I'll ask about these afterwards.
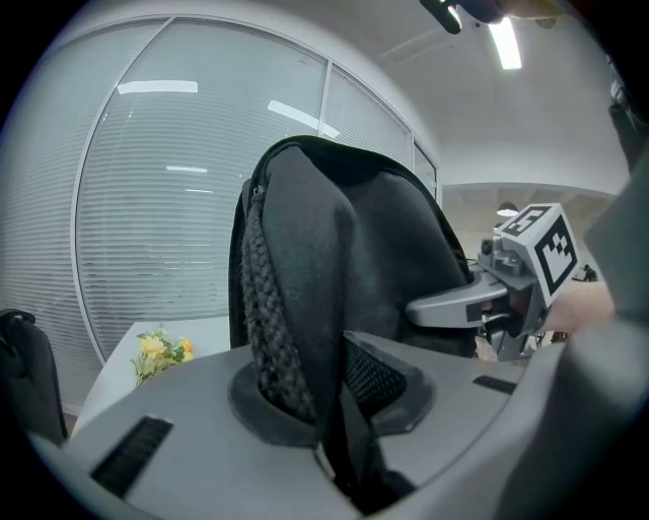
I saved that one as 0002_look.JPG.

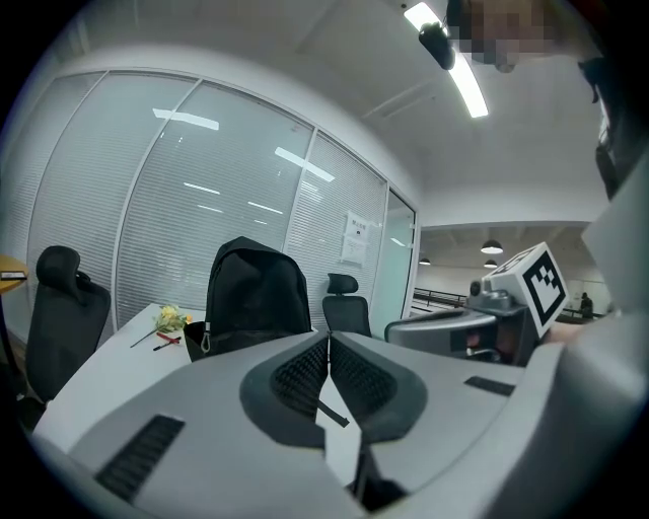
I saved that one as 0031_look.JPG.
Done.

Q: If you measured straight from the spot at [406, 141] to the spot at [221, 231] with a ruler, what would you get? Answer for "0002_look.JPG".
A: Somewhere around 1.767 m.
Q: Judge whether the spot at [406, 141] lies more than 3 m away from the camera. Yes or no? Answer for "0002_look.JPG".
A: no
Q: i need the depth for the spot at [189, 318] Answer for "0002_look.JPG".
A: Roughly 0.476 m.
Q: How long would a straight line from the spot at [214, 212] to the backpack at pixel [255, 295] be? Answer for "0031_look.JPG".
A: Estimated: 0.765 m.
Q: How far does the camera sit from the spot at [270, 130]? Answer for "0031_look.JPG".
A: Somewhere near 0.926 m.
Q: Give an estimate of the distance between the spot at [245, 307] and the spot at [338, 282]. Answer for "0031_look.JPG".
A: About 0.929 m apart.
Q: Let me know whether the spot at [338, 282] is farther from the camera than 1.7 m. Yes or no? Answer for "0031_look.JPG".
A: no
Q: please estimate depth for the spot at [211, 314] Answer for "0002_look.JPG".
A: Close to 0.530 m.
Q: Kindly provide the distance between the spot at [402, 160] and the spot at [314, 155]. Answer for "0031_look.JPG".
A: Around 1.671 m.
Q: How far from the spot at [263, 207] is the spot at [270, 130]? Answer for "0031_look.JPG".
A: About 0.642 m apart.
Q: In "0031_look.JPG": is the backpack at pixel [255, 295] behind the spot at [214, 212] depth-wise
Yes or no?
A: no
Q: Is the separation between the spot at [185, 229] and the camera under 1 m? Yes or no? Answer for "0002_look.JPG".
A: yes
